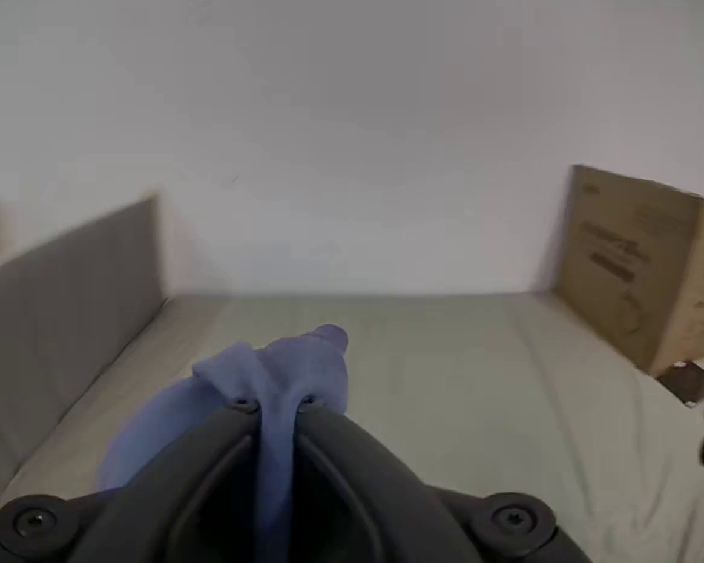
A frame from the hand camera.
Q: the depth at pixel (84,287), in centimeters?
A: 61.2 centimeters.
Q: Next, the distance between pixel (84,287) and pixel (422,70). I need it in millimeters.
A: 1148 millimeters.
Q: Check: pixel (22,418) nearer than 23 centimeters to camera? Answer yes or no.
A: No.
